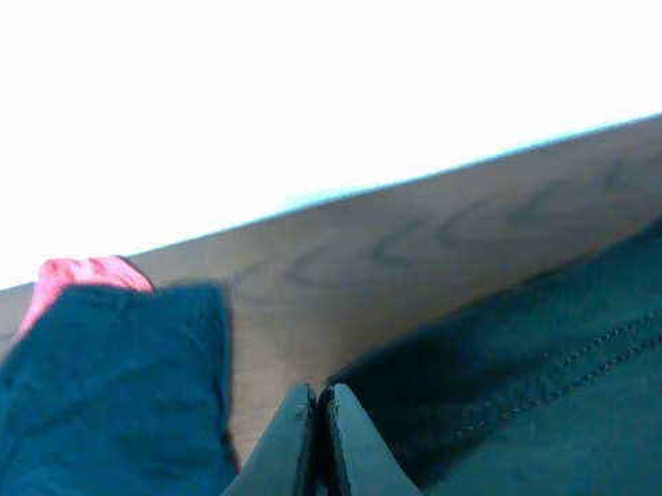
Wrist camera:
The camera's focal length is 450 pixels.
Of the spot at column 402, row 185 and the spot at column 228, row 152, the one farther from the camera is the spot at column 402, row 185.
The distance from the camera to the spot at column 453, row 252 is 22.5 inches.
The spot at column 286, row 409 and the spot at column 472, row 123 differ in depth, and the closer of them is the spot at column 286, row 409.
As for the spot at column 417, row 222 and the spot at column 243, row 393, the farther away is the spot at column 417, row 222.
